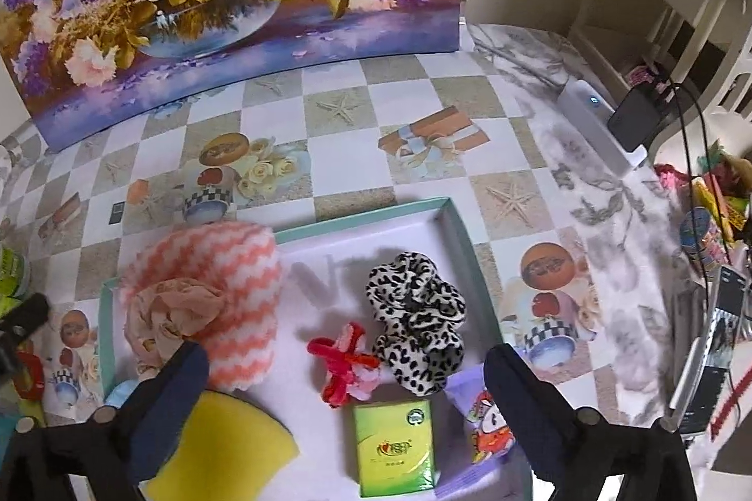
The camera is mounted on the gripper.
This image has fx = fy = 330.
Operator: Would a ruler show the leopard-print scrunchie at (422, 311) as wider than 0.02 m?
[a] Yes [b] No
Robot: [a] Yes
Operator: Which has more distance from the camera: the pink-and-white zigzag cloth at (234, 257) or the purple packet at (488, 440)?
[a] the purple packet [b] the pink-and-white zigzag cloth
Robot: [b] the pink-and-white zigzag cloth
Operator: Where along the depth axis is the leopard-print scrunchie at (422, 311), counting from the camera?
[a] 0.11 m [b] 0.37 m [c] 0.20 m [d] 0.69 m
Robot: [c] 0.20 m
